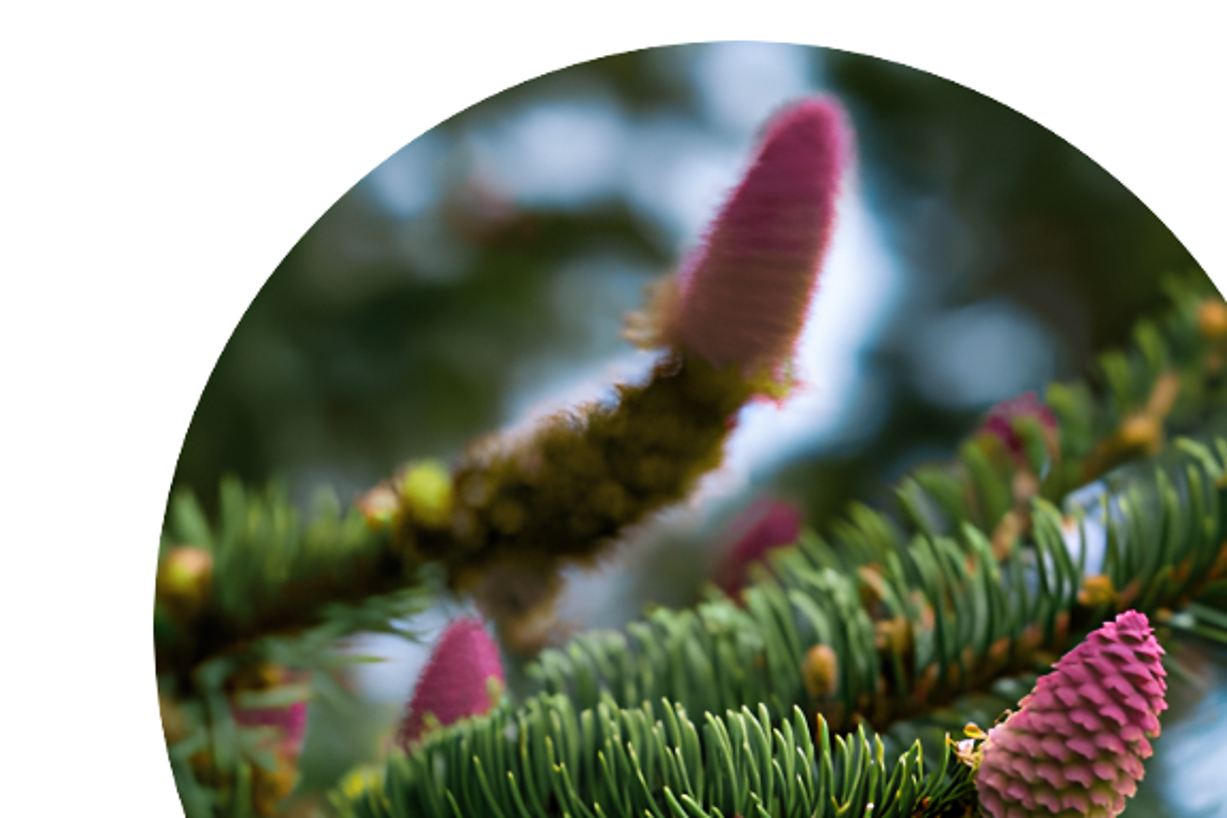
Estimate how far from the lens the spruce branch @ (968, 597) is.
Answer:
Somewhere near 31.1 centimeters.
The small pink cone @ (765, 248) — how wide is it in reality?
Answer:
1.9 centimeters, roughly.
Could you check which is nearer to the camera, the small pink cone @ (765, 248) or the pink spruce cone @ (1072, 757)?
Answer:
Should be the pink spruce cone.
